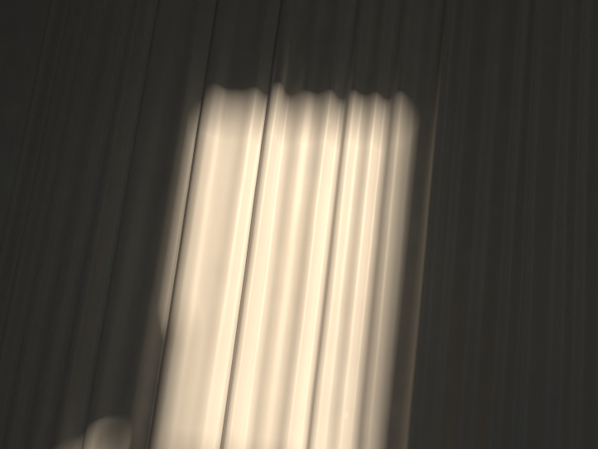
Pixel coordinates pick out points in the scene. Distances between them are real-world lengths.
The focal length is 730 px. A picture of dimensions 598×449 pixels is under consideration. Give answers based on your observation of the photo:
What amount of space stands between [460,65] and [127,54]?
2854 mm

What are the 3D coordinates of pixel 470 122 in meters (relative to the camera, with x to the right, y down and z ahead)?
(1.38, -0.81, 6.01)

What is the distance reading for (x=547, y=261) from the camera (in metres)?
5.46

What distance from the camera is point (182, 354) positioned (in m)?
5.73

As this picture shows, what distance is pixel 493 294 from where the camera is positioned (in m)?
5.44

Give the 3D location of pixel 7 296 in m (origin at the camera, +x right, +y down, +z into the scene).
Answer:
(-2.45, 0.61, 6.23)

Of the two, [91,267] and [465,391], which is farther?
[91,267]

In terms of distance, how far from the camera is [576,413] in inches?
199

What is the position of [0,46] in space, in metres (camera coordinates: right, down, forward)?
(-2.67, -1.56, 7.05)

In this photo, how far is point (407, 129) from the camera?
20.0 feet

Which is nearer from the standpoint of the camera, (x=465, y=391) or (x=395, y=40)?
(x=465, y=391)

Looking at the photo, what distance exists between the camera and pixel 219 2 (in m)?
6.74

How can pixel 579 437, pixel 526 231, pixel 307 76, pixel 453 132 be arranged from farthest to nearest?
pixel 307 76, pixel 453 132, pixel 526 231, pixel 579 437

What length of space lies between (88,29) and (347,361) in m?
3.80

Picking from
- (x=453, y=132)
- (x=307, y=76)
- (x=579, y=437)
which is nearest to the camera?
(x=579, y=437)

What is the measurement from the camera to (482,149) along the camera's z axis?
589cm

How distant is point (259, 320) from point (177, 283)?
2.38ft

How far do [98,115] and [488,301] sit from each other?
12.0 ft

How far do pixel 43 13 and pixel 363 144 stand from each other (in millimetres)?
3229

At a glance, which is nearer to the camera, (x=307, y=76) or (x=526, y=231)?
(x=526, y=231)

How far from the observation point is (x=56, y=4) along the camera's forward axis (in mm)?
7038

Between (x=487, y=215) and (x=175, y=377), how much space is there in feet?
9.03

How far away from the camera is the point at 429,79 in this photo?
245 inches
